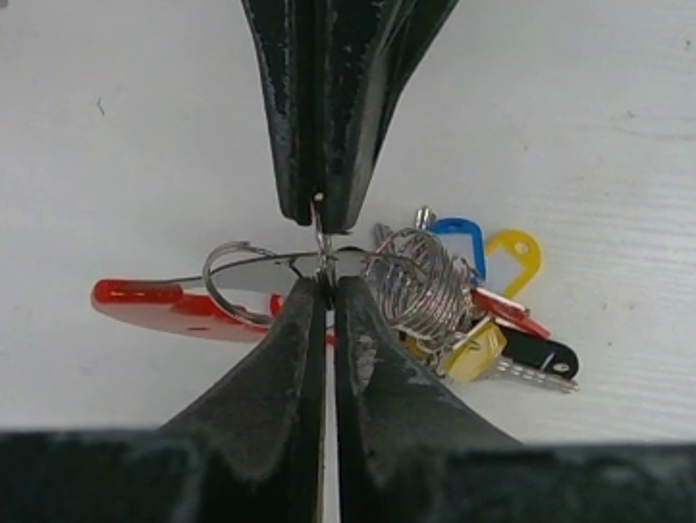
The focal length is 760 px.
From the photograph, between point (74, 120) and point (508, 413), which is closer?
point (508, 413)

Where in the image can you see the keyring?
(236, 278)

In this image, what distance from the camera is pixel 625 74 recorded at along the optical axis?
312 mm

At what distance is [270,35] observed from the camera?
0.358ft

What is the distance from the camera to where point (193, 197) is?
1.105ft

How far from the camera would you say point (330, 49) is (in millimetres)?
108

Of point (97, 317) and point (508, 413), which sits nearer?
point (508, 413)

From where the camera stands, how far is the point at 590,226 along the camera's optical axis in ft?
0.996

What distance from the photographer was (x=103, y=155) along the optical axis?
34.9cm

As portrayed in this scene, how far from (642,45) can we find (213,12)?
0.197 meters

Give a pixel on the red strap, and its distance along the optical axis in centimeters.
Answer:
(149,305), 17.5 centimeters

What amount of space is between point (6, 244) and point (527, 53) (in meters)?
0.253

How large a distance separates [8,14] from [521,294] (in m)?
0.290

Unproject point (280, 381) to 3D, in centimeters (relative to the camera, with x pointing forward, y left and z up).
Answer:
(9.4, 0.8, -1.4)

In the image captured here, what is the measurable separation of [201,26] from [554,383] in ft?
0.741

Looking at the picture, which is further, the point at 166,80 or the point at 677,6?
the point at 166,80

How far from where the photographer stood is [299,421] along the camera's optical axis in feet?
0.271

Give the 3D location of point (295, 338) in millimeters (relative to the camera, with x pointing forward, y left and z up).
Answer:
(109, 7, -11)

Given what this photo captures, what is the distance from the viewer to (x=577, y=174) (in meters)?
0.308
